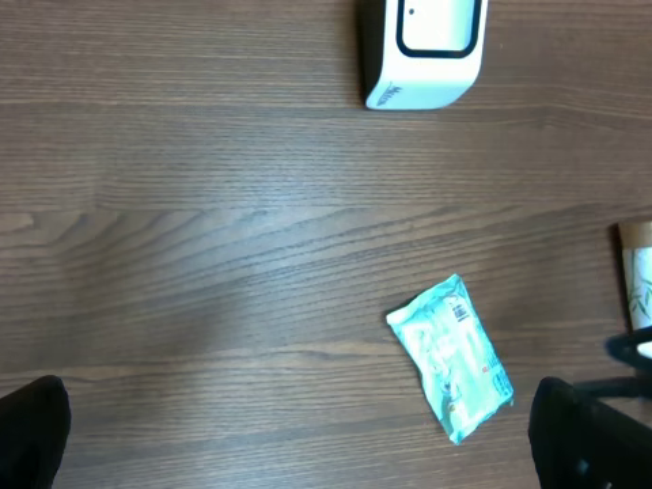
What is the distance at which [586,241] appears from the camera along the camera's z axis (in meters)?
0.479

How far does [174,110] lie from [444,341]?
12.50 inches

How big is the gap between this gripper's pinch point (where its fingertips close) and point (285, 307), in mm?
293

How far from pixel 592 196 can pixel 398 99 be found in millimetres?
247

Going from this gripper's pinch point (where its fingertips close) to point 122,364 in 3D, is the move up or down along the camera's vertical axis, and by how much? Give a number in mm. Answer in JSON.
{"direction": "down", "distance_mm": 64}

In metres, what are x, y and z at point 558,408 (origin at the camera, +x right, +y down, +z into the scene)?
(0.042, 0.029, 0.082)

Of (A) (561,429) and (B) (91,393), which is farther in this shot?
(B) (91,393)

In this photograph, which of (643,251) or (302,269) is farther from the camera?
(643,251)

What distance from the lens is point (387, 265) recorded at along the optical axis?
415mm

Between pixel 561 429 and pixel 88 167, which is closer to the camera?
pixel 561 429

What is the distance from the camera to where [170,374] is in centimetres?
35.6

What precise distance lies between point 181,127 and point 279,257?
5.48 inches

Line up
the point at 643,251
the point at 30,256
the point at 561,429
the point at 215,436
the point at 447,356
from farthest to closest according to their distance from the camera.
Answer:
1. the point at 643,251
2. the point at 447,356
3. the point at 215,436
4. the point at 30,256
5. the point at 561,429

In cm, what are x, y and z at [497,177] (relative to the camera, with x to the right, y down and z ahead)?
(17.0, -6.7, 45.2)

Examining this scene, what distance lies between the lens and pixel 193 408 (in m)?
0.360

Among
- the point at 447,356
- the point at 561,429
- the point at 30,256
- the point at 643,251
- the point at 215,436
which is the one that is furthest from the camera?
the point at 643,251

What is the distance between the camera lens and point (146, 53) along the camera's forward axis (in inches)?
14.21

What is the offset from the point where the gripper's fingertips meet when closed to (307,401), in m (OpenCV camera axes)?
(-0.009, 0.104, 0.293)

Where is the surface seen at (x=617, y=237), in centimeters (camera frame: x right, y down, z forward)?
(31.0, -0.8, 49.1)

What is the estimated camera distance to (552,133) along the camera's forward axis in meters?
0.473

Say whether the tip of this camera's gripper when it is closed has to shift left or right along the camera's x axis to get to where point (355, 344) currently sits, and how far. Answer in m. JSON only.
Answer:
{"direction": "right", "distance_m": 0.034}

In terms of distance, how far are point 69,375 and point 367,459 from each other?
0.266m

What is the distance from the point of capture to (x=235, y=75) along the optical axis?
38.2cm

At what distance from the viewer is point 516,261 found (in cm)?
45.4

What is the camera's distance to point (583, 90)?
486mm

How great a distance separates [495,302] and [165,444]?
33.1cm
